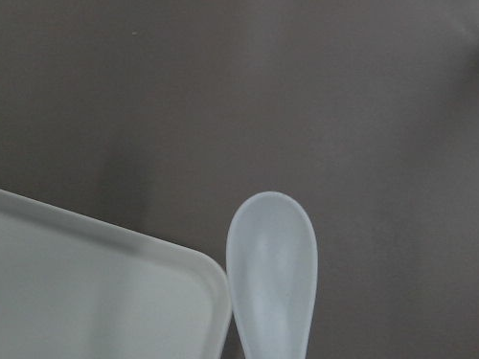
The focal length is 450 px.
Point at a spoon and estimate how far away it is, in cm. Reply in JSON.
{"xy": [273, 299], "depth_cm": 19.8}
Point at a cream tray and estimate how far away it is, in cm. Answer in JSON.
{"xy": [64, 317], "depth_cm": 27.1}
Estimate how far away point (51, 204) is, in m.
0.300
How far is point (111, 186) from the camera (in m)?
0.315
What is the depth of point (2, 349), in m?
0.256
